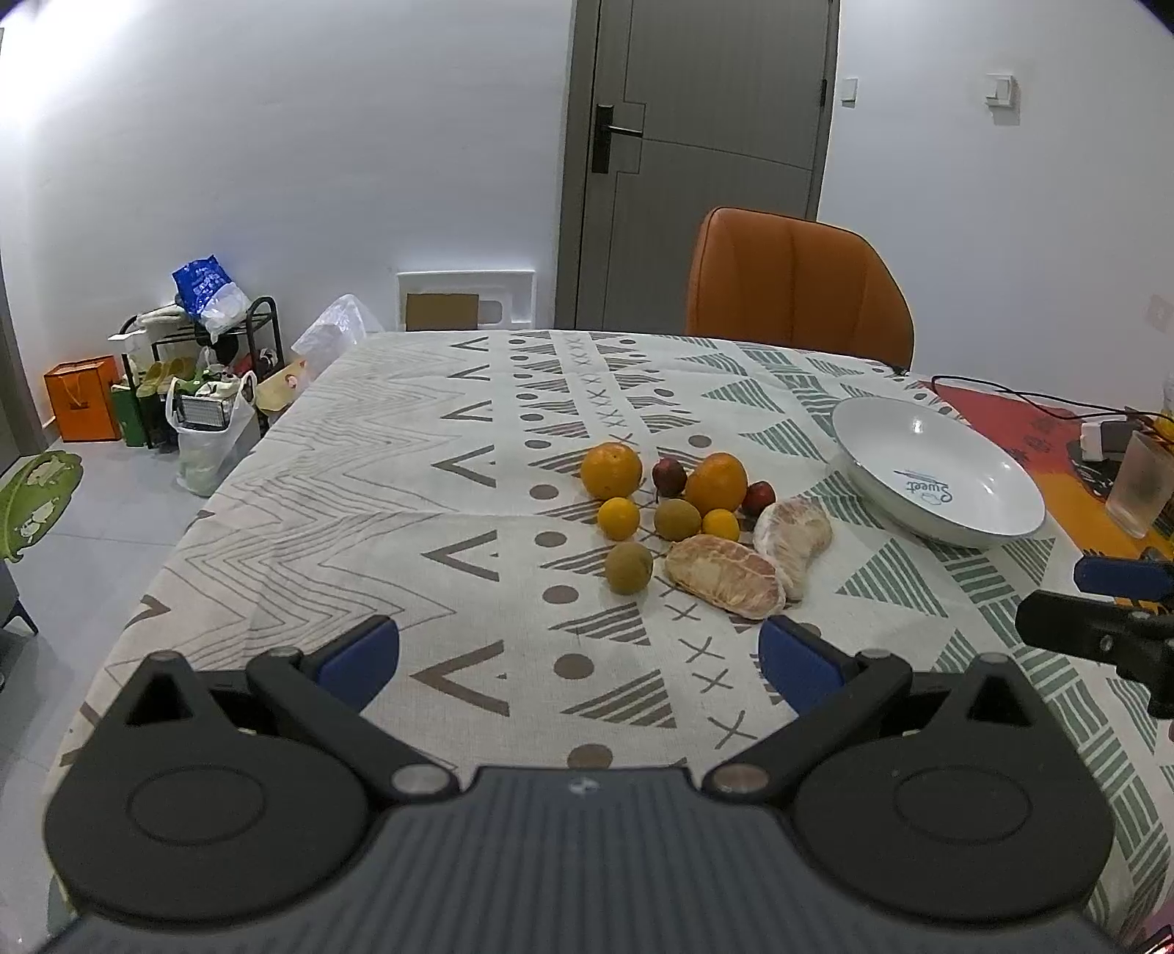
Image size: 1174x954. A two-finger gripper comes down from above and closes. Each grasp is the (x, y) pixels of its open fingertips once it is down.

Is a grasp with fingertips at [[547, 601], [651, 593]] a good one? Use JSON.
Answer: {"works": false, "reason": "slips"}

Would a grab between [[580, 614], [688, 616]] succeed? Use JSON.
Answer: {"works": false, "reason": "misses"}

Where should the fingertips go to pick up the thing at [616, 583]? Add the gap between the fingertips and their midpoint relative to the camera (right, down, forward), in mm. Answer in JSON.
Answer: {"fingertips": [[586, 567], [669, 582]], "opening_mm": 46, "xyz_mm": [25, 46, 295]}

